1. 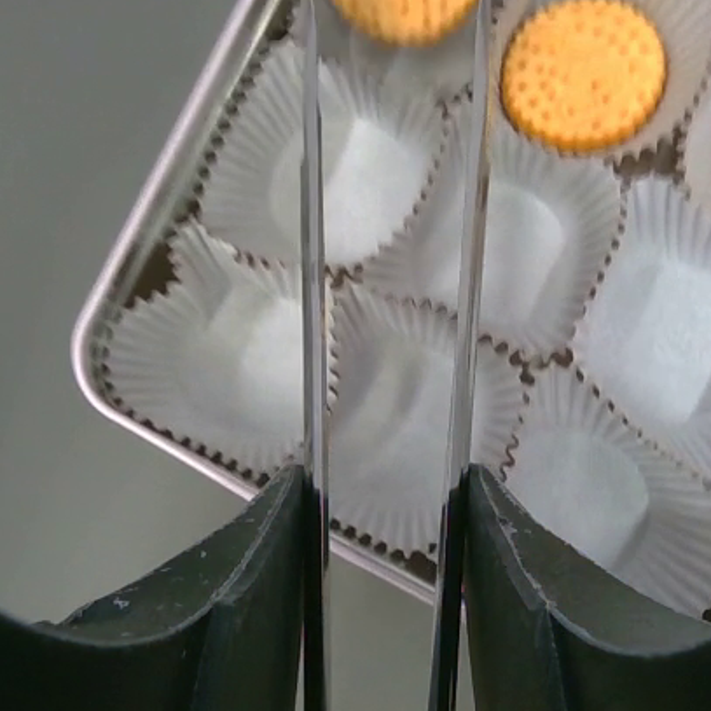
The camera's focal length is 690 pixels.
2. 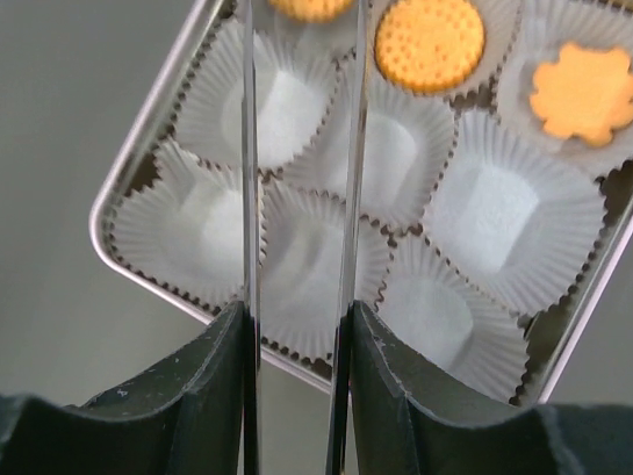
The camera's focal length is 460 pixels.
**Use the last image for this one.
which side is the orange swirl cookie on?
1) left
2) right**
2

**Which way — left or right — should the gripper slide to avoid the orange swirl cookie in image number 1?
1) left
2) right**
1

